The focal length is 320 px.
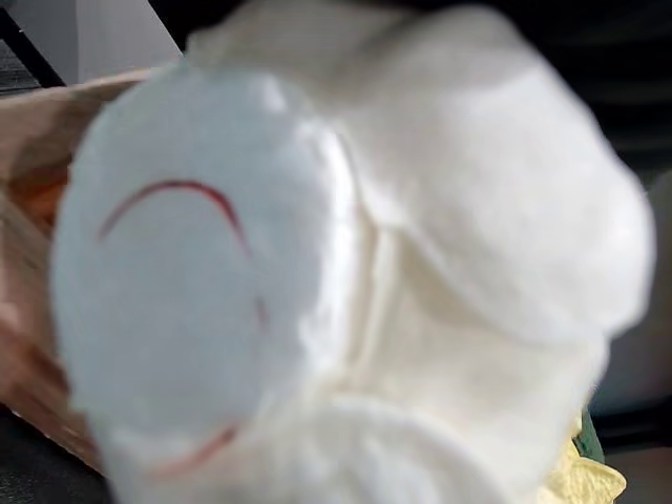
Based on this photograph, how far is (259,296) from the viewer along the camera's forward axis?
7.0cm

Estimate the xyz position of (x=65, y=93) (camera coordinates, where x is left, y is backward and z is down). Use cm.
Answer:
(7.2, -8.1, -4.3)

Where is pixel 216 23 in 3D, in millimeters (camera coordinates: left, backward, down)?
(28, -69, -52)

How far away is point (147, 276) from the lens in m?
0.07

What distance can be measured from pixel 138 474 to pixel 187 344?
0.092 ft

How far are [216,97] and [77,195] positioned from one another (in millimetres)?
41

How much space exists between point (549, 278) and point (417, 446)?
54mm

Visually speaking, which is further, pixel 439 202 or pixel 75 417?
pixel 75 417

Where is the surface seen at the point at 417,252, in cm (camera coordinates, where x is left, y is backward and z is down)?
(-1.7, -7.2, -0.2)

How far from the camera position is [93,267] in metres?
0.07

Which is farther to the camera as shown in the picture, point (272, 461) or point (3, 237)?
point (3, 237)

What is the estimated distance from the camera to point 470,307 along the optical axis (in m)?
0.07

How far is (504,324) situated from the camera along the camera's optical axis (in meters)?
0.08

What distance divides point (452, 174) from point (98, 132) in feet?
0.27

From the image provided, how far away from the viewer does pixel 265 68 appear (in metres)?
0.07

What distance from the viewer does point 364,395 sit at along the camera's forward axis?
7.0 centimetres

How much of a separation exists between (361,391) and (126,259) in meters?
0.06

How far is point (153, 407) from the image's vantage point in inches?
2.74

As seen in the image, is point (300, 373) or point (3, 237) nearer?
point (300, 373)

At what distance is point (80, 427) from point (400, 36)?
142 mm

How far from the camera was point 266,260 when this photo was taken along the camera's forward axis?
70 millimetres
